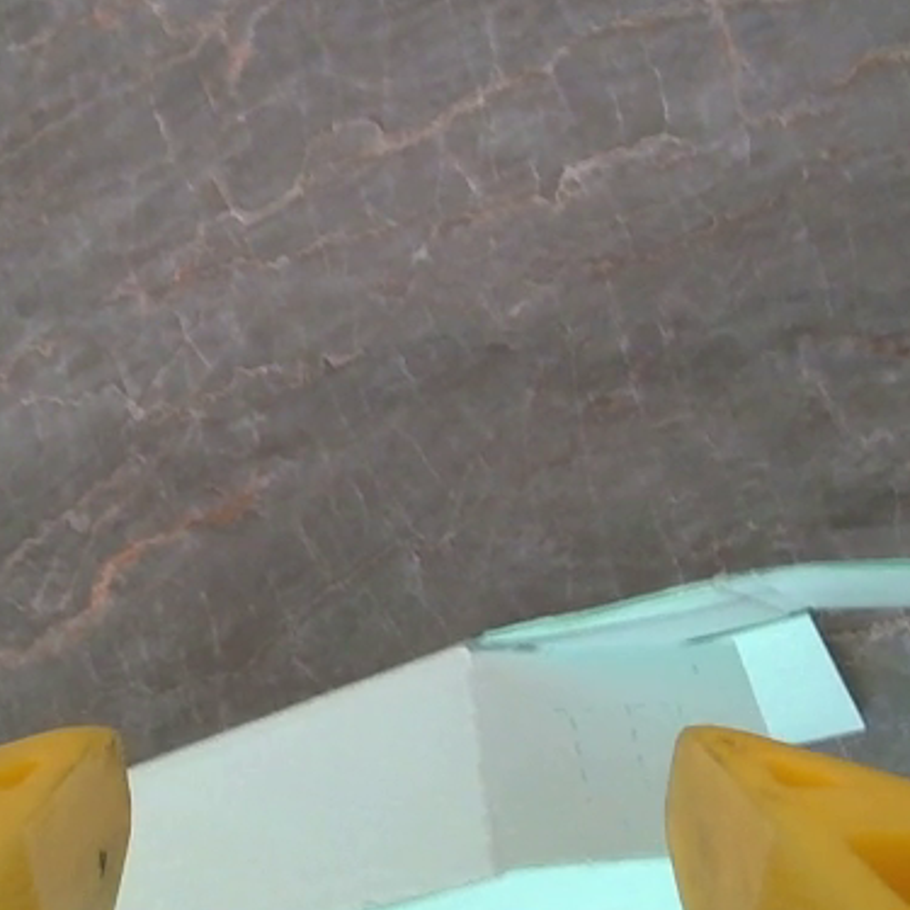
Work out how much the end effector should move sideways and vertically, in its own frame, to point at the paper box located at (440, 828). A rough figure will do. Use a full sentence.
In the end effector's frame, pointing the fingers straight at the paper box located at (440, 828) calls for a shift of 0.01m right and 0.04m down.
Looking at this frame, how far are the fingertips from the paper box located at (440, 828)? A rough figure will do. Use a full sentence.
The paper box located at (440, 828) sits 0.06m from the gripper's fingertips.
